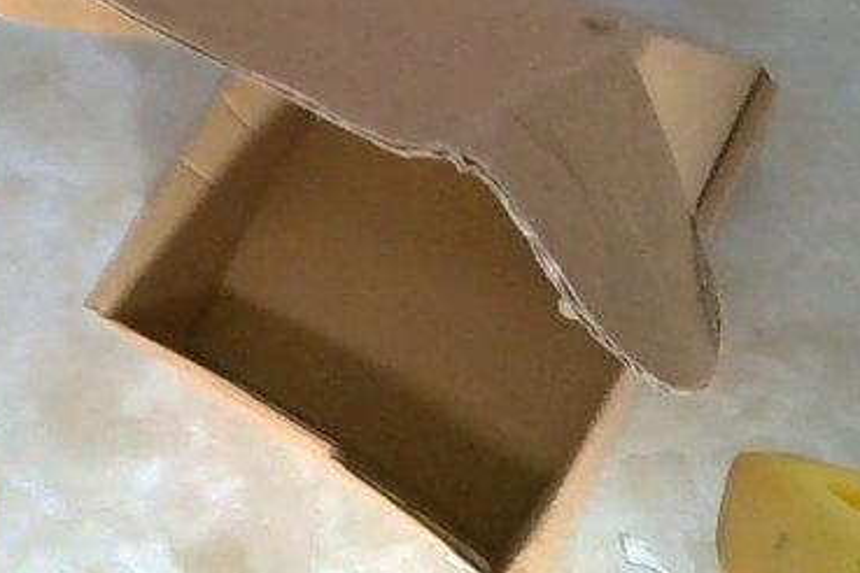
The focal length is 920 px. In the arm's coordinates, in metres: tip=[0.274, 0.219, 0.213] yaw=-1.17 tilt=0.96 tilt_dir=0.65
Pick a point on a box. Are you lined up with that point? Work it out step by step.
Box: pixel (367, 331)
Where the gripper would land if lowered straight down: (573, 571)
Gap right in the picture ≈ -0.059 m
Gap up in the picture ≈ 0.075 m
Picture right, in the arm's axes = (cos(yaw), sin(yaw)) = (cos(-1.17), sin(-1.17)) = (0.390, -0.921)
Picture up, in the arm's axes = (-sin(yaw), cos(yaw)) = (0.921, 0.390)
Move = gap right × picture right + gap up × picture up = -0.059 × (0.390, -0.921) + 0.075 × (0.921, 0.390) = (0.046, 0.084) m
New position = tip + move = (0.274, 0.219) + (0.046, 0.084) = (0.320, 0.303) m
Distance to move = √(0.046² + 0.084²) = 0.096 m
Lined up (within 0.02 m)? 0.096 ≥ 0.02, so no
